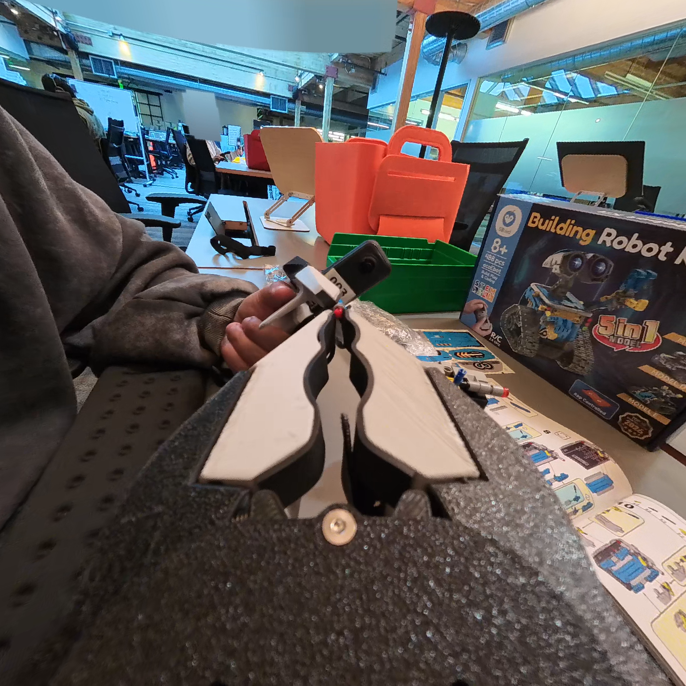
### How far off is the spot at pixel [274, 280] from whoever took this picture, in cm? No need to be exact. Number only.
58

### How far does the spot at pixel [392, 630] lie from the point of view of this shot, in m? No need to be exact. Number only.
0.04

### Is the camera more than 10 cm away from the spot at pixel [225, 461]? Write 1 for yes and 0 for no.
0

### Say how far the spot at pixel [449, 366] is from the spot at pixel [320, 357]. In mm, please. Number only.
363

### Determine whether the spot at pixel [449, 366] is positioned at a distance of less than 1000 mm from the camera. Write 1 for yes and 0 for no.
1

